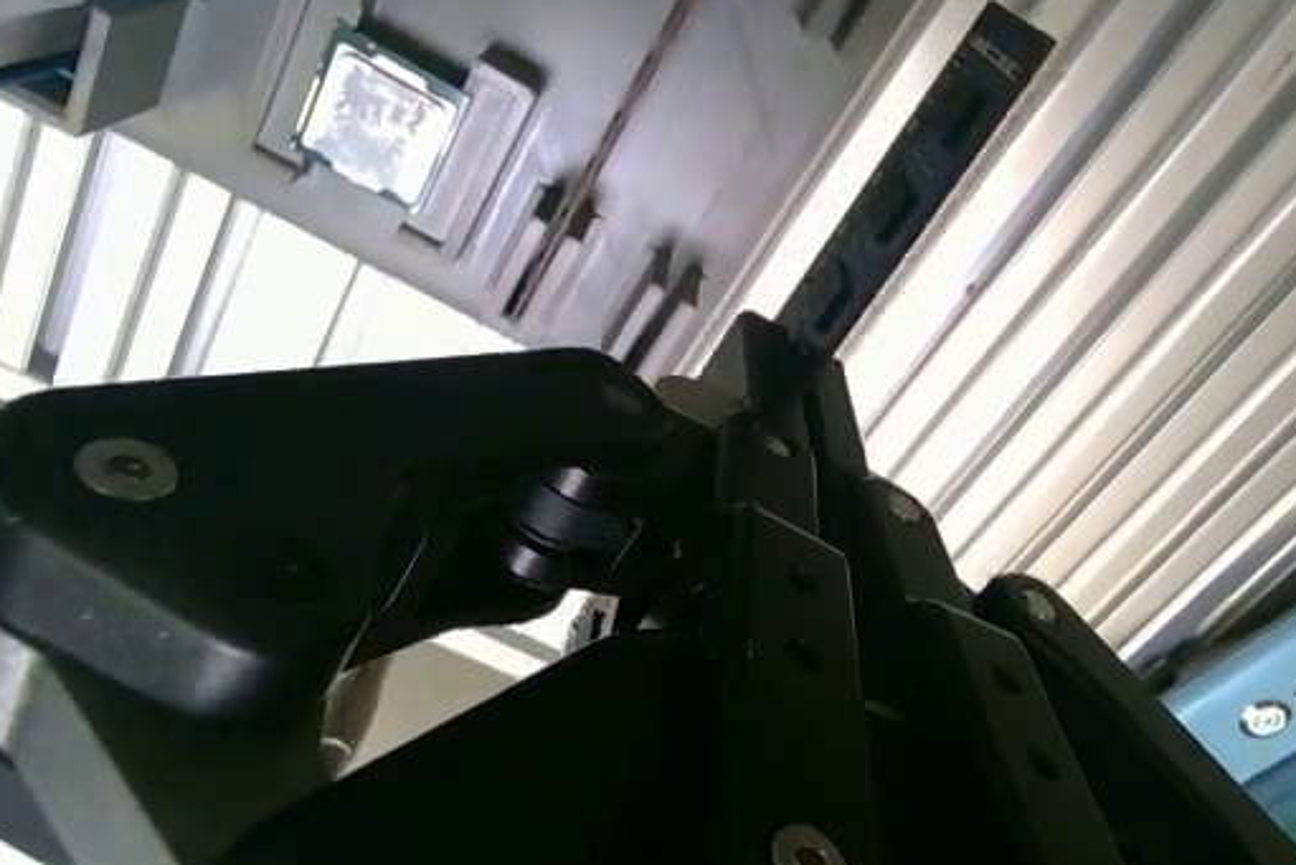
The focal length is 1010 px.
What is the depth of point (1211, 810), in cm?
9.0
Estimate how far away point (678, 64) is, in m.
0.264
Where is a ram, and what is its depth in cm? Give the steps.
Location: (919, 176)
Edge pixels: (801, 341), (1022, 22)
Size in pixels = √((1022 − 801)² + (341 − 22)²) = 388 px
Actual size ≈ 5.2 cm
Distance = focal length × actual size ÷ size in pixels = 1010 × 5.2 ÷ 388 = 13.5 cm
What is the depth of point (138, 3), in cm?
23.5
